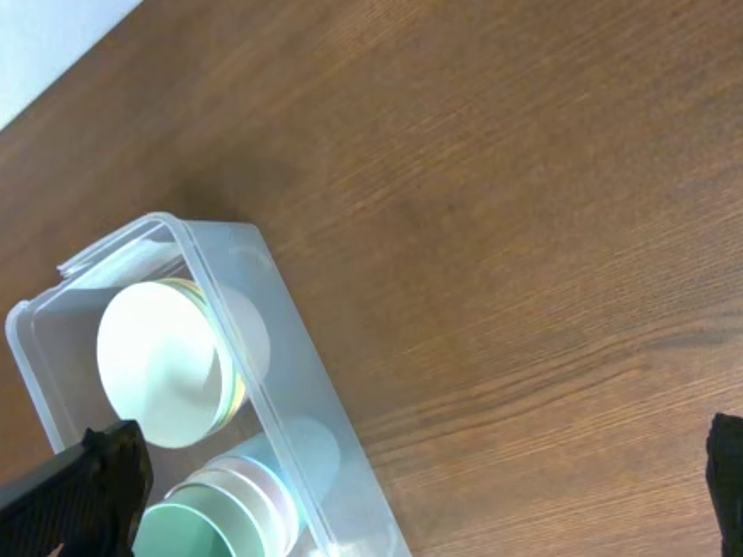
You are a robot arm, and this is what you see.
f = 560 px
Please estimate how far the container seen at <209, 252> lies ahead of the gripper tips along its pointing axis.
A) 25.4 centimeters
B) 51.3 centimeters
A

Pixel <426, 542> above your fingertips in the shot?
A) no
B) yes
A

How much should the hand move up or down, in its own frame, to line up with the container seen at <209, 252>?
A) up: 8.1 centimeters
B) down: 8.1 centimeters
B

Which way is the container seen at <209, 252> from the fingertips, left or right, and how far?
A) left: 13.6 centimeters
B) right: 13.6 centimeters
A

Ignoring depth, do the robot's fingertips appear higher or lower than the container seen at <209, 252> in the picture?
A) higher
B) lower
B

